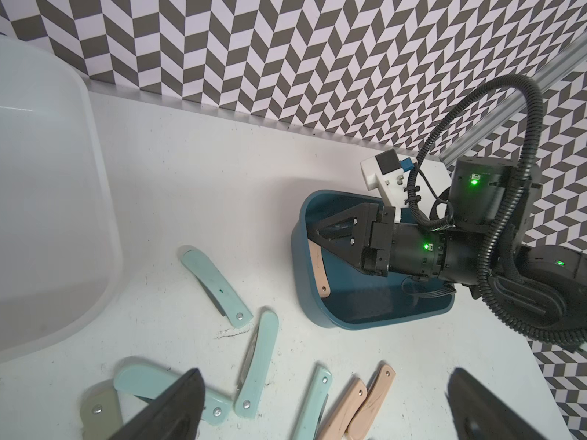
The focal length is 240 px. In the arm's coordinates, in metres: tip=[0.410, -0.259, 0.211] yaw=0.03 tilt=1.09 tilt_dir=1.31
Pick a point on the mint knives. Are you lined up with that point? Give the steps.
Mint knives: at (214, 286)
Going straight down, the gripper lands at: (220, 386)
Offset right in the picture ≈ -0.025 m
Offset up in the picture ≈ 0.087 m
Picture right, in the arm's axes = (cos(yaw), sin(yaw)) = (cos(0.03), sin(0.03)) = (1.000, 0.030)
Picture up, in the arm's axes = (-sin(yaw), cos(yaw)) = (-0.030, 1.000)
Move = offset right × picture right + offset up × picture up = -0.025 × (1.000, 0.030) + 0.087 × (-0.030, 1.000) = (-0.028, 0.086) m
Goal = tip + move = (0.410, -0.259) + (-0.028, 0.086) = (0.382, -0.173) m
Distance to move = √((-0.028)² + 0.086²) = 0.090 m
Lined up (within 0.02 m)? 0.090 ≥ 0.02, so no
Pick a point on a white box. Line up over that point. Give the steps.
White box: at (37, 171)
Going straight down, the gripper lands at: (220, 386)
Offset right in the picture ≈ -0.198 m
Offset up in the picture ≈ 0.162 m
Picture right, in the arm's axes = (cos(yaw), sin(yaw)) = (cos(0.03), sin(0.03)) = (1.000, 0.030)
Picture up, in the arm's axes = (-sin(yaw), cos(yaw)) = (-0.030, 1.000)
Move = offset right × picture right + offset up × picture up = -0.198 × (1.000, 0.030) + 0.162 × (-0.030, 1.000) = (-0.203, 0.156) m
Goal = tip + move = (0.410, -0.259) + (-0.203, 0.156) = (0.207, -0.103) m
Distance to move = √((-0.203)² + 0.156²) = 0.256 m
Lined up before moving (within 0.02 m)? 0.256 ≥ 0.02, so no
